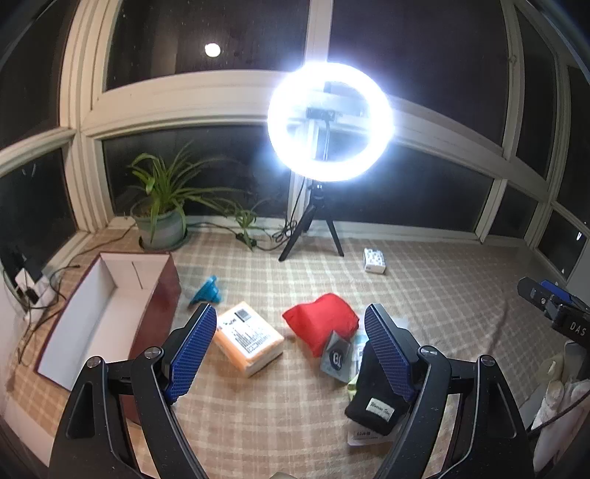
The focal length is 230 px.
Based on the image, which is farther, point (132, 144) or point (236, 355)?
point (132, 144)

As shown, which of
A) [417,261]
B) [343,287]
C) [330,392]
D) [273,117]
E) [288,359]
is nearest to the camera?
[330,392]

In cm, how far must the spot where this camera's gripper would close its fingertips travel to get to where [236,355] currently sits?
22.6

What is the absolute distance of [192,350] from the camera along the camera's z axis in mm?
84

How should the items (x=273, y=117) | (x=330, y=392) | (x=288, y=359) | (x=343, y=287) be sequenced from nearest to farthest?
(x=330, y=392)
(x=288, y=359)
(x=273, y=117)
(x=343, y=287)

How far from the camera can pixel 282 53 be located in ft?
1.381

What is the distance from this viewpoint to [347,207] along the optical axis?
71.9 cm

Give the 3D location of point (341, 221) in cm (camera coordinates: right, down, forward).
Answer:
(16.9, -7.9, 74.2)

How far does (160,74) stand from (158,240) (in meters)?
0.458

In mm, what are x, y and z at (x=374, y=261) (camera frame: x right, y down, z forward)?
(217, 44, 560)

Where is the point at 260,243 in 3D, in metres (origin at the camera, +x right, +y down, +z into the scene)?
(-0.084, -0.004, 0.631)

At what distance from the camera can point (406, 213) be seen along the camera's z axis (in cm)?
74.7

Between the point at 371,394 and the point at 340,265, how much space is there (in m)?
0.361

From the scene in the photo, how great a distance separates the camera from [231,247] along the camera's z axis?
0.602 m

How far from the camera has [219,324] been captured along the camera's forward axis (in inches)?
13.43

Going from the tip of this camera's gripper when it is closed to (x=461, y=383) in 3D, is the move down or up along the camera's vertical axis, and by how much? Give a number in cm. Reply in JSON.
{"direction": "down", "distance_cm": 1.7}

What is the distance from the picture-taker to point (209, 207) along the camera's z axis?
0.674m

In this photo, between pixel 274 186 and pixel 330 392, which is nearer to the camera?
pixel 330 392

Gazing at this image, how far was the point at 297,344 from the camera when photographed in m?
0.373

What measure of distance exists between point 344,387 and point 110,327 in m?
0.451

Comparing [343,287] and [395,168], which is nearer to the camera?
[343,287]

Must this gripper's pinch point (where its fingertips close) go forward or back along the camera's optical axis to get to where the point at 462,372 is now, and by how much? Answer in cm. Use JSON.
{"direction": "back", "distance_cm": 7.4}

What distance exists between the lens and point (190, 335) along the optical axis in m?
0.085

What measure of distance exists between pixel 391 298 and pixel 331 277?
0.506ft

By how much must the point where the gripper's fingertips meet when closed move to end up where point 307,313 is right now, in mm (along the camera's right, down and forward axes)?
(29, 84, 251)

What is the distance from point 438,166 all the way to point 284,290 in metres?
0.680

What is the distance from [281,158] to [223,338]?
359 millimetres
